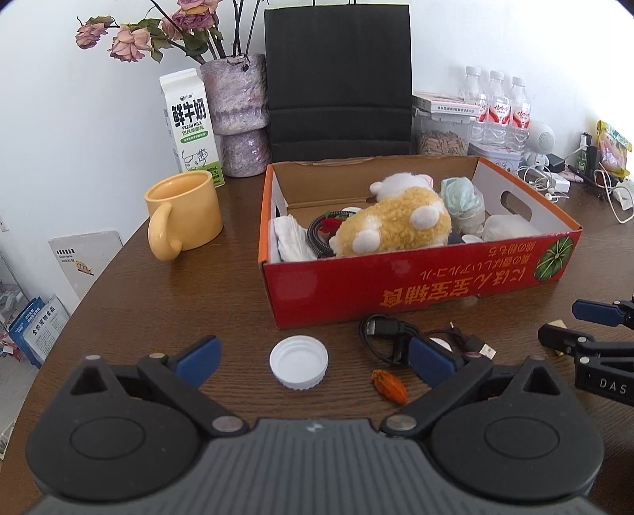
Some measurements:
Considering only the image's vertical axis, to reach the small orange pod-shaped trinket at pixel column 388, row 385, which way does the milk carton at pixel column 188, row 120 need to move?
down
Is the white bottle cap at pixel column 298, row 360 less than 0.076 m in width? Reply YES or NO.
YES
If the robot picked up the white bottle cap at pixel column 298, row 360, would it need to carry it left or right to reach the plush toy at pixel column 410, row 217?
right
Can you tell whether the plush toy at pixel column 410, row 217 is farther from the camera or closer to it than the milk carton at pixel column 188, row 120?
closer
